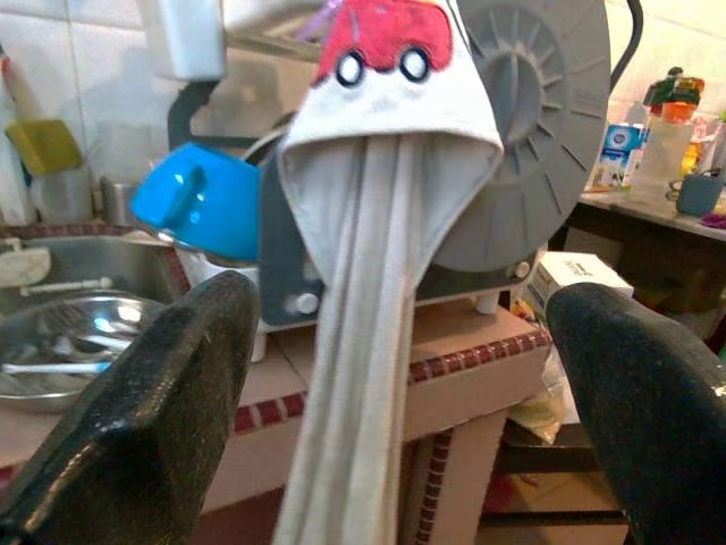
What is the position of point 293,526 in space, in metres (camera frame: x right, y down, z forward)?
(-0.055, 0.205, 0.360)

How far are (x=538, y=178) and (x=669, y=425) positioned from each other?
1.007 ft

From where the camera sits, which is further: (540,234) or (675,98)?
(675,98)

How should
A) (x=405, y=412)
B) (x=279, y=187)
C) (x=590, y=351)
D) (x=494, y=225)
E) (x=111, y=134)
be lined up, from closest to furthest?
1. (x=590, y=351)
2. (x=279, y=187)
3. (x=494, y=225)
4. (x=405, y=412)
5. (x=111, y=134)

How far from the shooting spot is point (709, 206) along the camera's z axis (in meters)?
1.010

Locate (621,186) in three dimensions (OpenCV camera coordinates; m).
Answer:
(0.719, -0.223, 1.262)

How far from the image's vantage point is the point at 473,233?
0.332 metres

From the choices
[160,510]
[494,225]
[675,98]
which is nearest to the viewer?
[160,510]

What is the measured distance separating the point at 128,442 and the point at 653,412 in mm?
72

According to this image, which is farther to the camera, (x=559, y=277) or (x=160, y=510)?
(x=559, y=277)

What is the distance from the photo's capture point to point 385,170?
11.24 inches

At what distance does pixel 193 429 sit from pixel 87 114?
2.516ft

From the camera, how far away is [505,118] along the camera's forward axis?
31.0cm

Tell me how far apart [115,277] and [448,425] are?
0.528 m

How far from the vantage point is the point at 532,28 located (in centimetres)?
30.2

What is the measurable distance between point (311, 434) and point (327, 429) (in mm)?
13

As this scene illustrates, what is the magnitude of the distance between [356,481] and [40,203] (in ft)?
1.933

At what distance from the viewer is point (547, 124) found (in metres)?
0.330

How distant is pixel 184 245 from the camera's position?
15.19 inches

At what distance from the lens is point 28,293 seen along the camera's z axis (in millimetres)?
638

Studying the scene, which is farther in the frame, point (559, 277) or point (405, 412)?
point (559, 277)

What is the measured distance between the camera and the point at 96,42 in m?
0.659

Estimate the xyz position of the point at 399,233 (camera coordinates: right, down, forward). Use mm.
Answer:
(24, -22, 294)
